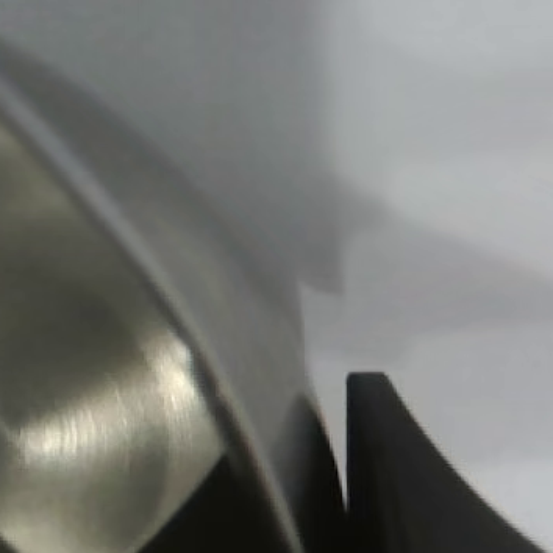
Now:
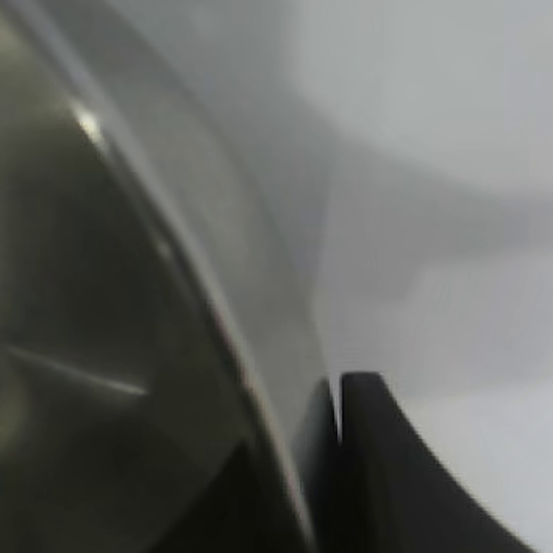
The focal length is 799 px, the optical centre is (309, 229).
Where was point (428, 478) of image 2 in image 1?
on the gripper
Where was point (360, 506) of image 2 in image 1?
on the gripper
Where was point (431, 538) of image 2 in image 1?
on the gripper
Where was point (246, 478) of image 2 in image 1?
on the gripper
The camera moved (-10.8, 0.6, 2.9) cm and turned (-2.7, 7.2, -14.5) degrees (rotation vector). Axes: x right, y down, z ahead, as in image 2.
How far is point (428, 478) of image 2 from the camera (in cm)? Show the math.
In image 1: it moves with the camera, so can't triangulate
Depth by eye: about 8.8 cm
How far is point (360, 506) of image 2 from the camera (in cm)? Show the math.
In image 1: it moves with the camera, so can't triangulate
Depth by eye: about 8.7 cm
